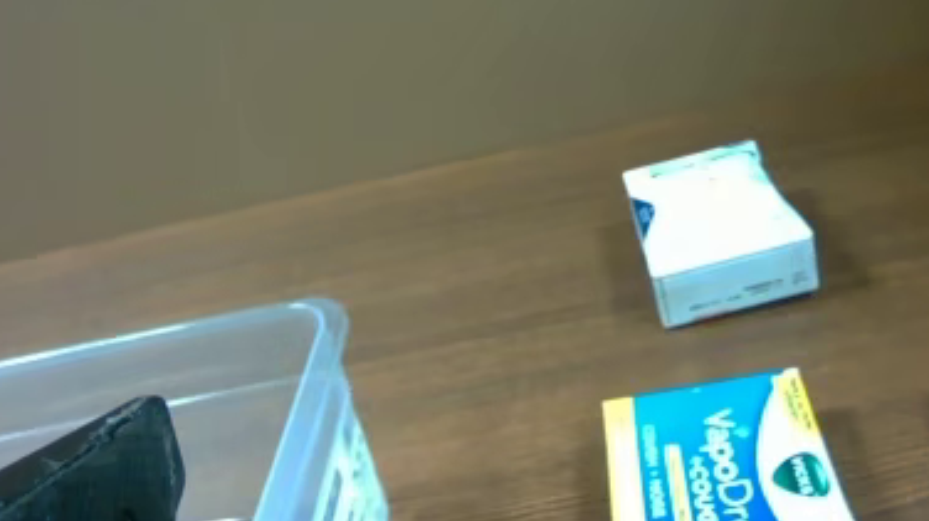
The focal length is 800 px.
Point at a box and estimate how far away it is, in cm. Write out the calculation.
Pixel: (725, 235)
Edges: (644, 250), (795, 211)
Apparent size = √((795 − 644)² + (250 − 211)²) = 156 px
Physical size ≈ 7.8 cm
Depth = focal length × physical size ÷ apparent size = 800 × 7.8 ÷ 156 = 40.0 cm
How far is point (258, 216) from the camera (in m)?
0.62
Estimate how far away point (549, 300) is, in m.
0.45
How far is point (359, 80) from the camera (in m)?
0.60
